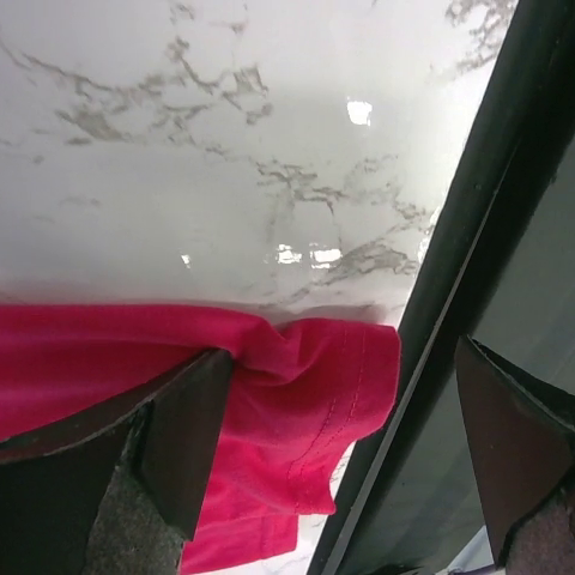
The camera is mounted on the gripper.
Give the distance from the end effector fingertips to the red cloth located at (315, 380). Approximately 1.3 cm.
